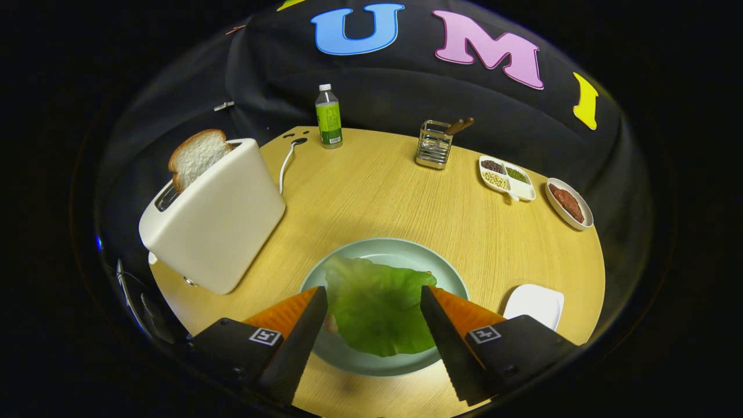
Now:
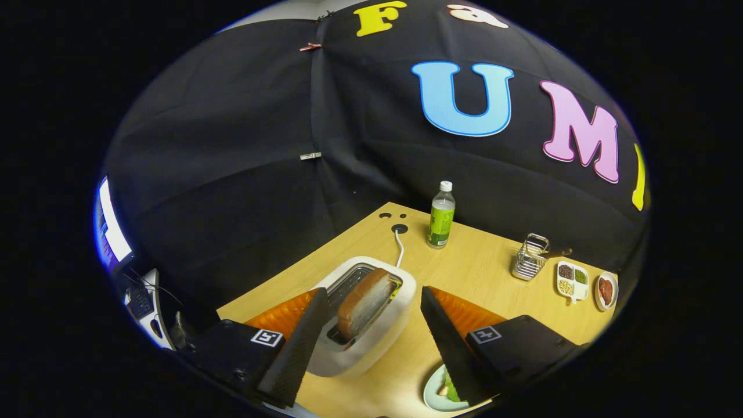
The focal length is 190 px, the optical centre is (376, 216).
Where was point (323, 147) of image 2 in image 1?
[235, 97]
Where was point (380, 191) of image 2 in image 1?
[290, 121]
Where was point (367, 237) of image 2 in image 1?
[268, 155]
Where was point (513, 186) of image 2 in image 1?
[410, 88]
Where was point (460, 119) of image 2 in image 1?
[349, 44]
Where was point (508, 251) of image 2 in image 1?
[412, 145]
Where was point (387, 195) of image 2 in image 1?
[296, 122]
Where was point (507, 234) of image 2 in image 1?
[417, 137]
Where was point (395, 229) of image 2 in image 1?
[294, 142]
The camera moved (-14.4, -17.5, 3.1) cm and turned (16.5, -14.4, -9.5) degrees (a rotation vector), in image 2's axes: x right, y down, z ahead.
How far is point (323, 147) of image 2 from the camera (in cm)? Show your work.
Same point in image 1: (235, 97)
Lens distortion: too large to triangulate
Depth ~ 75.6 cm
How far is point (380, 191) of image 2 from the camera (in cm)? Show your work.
Same point in image 1: (290, 121)
Lens distortion: too large to triangulate
Depth ~ 83.1 cm
